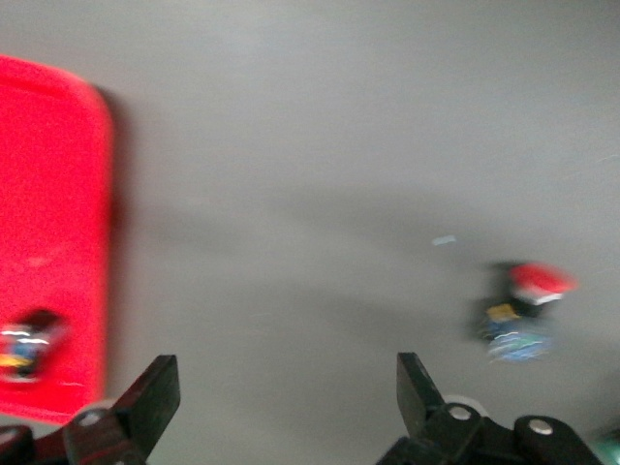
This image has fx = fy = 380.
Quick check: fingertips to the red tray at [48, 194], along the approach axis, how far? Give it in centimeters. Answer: 17 cm
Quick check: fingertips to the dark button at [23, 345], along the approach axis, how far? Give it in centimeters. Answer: 18 cm
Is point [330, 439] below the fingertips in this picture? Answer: Yes
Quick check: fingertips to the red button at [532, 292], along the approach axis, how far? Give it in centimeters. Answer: 14 cm
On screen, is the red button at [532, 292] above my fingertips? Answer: Yes
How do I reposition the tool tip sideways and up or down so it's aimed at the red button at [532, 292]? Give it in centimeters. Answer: Right by 19 cm, up by 1 cm
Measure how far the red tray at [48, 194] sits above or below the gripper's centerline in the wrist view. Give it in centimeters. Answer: Up by 8 cm
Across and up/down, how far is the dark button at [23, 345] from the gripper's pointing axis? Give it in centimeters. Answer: Left by 26 cm, down by 5 cm
